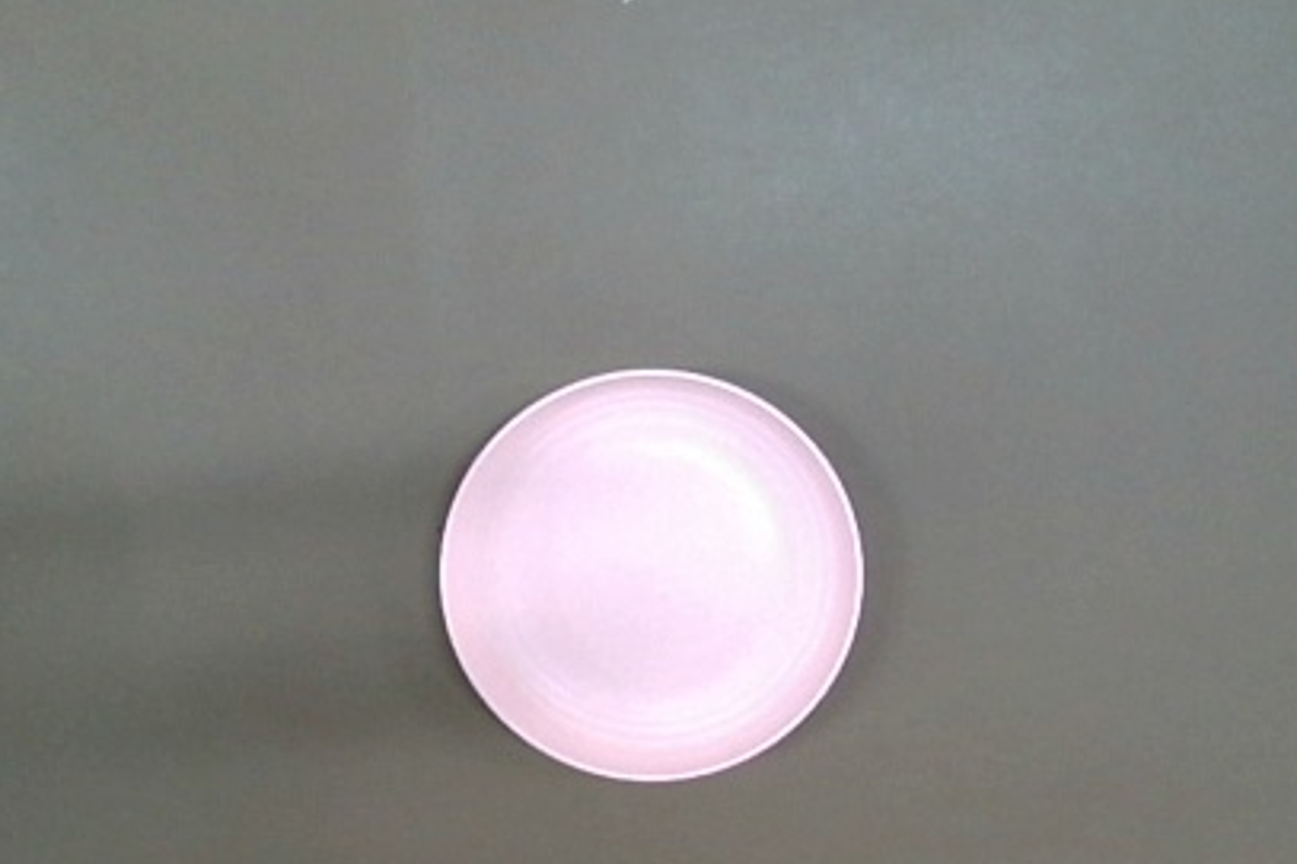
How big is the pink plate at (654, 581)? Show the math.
True size ≈ 19.8 cm
Edges: (438, 577), (862, 577)
Apparent size = 862 - 438 = 424 px
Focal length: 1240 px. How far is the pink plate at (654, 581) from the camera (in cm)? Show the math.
Depth = focal length × true size / apparent size = 1240 × 19.8 / 424 = 57.9 cm
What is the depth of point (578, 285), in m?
0.579
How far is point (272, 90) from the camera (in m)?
0.566
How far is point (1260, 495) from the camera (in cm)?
59.2
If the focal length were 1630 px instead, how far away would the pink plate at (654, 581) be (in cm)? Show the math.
Depth = focal length × true size / apparent size = 1630 × 19.8 / 424 = 76.1 cm
